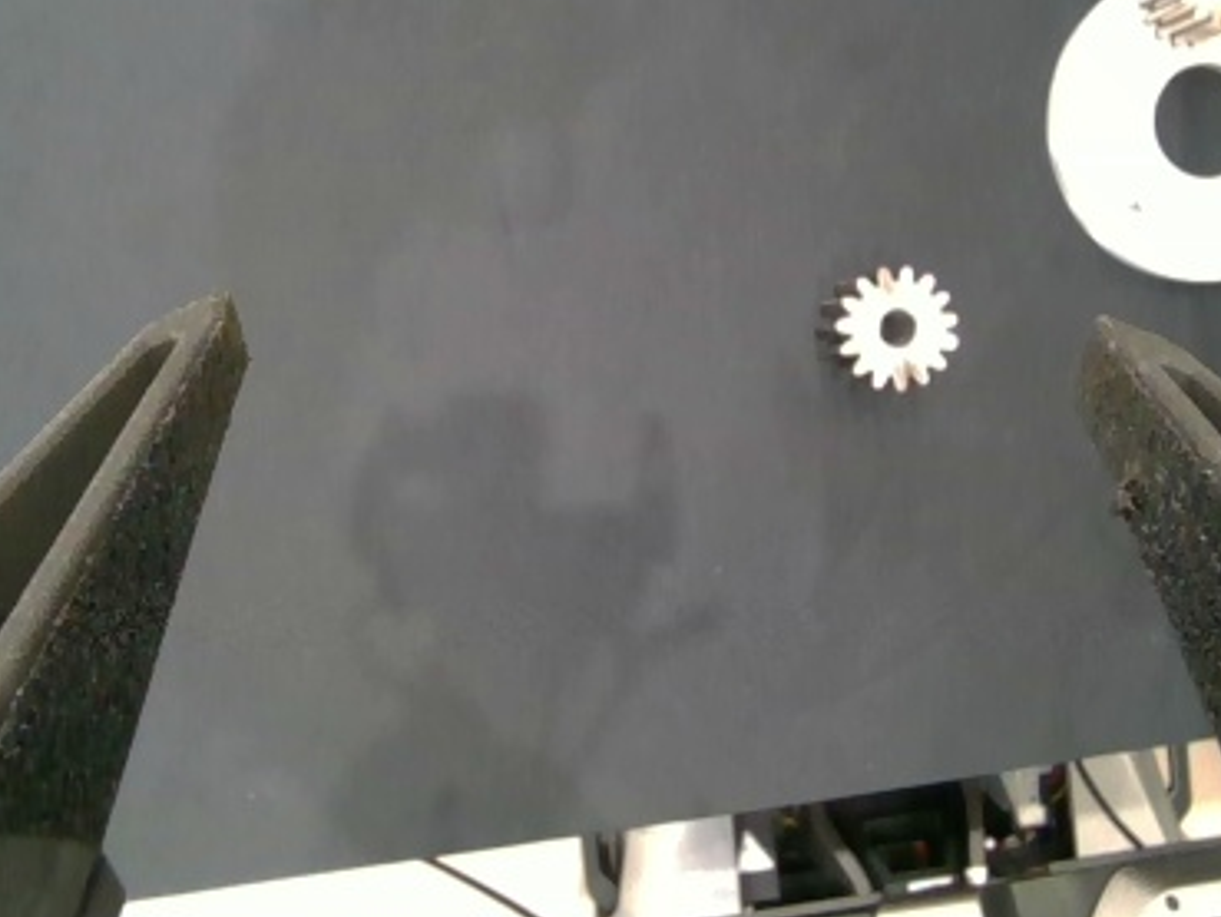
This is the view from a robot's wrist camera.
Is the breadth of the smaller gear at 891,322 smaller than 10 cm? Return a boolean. True
